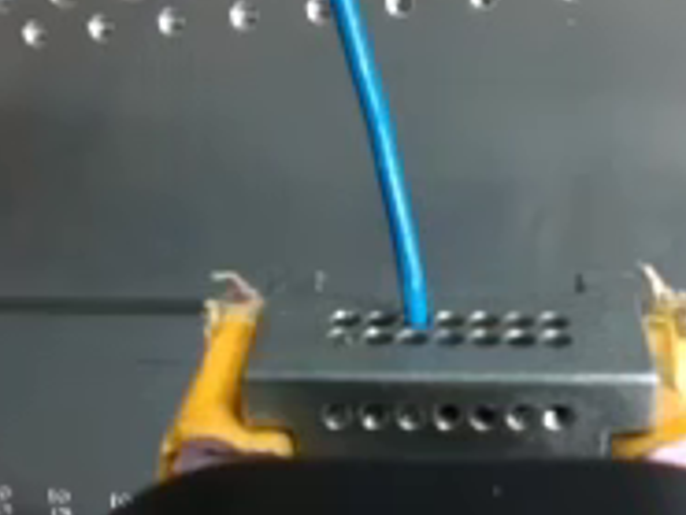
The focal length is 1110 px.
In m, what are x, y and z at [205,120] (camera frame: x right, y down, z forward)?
(-0.033, -0.033, 0.276)

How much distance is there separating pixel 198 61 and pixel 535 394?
0.180m

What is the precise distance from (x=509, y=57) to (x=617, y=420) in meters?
0.141

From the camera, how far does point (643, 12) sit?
228 millimetres

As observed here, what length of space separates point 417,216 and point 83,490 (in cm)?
12.6

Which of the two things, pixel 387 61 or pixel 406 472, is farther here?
pixel 387 61

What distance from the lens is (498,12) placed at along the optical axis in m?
0.241

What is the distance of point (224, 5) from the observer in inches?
10.58

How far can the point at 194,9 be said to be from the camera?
0.894 feet

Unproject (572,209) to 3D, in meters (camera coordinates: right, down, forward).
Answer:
(0.050, -0.011, 0.240)

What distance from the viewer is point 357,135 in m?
0.260

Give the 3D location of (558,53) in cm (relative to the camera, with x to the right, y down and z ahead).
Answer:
(4.6, -4.4, 23.7)

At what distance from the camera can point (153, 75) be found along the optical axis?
0.919ft

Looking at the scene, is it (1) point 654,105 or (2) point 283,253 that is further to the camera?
(2) point 283,253

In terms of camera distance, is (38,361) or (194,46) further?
(38,361)

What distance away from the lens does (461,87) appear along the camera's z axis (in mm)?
247

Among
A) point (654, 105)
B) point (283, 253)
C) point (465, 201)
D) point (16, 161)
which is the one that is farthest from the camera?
point (16, 161)

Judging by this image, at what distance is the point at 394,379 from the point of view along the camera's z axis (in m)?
0.115

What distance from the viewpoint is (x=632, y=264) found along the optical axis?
23.7 cm

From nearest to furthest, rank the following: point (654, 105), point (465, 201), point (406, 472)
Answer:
point (406, 472) < point (654, 105) < point (465, 201)

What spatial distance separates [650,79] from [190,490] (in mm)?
172

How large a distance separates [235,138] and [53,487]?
4.48 inches

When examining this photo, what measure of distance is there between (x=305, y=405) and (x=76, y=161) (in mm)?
192
